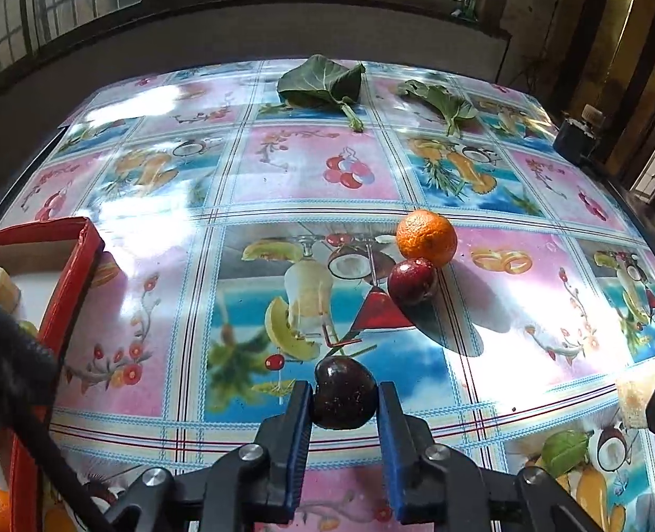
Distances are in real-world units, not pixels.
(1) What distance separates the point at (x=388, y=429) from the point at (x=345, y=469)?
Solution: About 0.053 m
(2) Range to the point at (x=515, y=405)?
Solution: About 0.140 m
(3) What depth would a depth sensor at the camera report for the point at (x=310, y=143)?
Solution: About 0.285 m
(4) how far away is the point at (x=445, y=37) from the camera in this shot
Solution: About 0.978 m
